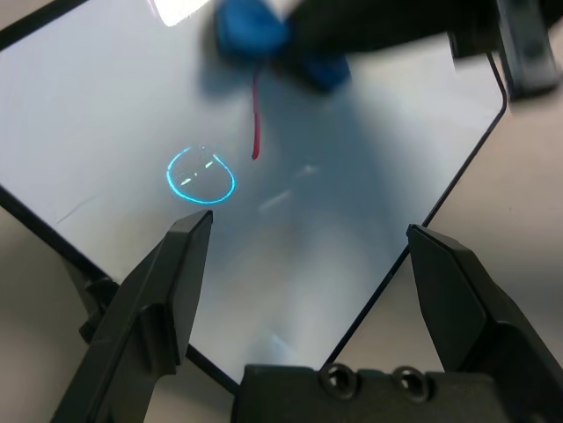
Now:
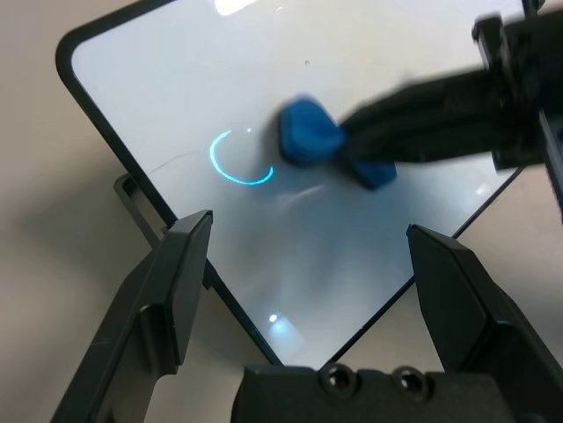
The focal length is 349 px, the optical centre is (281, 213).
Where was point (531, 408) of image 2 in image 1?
on the gripper
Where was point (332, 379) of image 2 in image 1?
on the gripper
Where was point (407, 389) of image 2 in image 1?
on the gripper
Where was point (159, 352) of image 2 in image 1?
on the gripper
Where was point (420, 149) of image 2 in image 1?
moved
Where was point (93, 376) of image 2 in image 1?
on the gripper
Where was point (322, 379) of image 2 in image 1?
on the gripper
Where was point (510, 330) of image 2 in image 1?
on the gripper
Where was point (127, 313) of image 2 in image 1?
on the gripper
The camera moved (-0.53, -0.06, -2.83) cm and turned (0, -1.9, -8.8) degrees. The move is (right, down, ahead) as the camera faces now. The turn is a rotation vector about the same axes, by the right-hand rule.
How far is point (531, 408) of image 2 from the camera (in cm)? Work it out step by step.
Same point in image 1: it moves with the camera, so can't triangulate
Depth by eye: about 7.1 cm
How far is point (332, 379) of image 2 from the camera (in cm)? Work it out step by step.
Same point in image 1: it moves with the camera, so can't triangulate
Depth by eye: about 6.1 cm
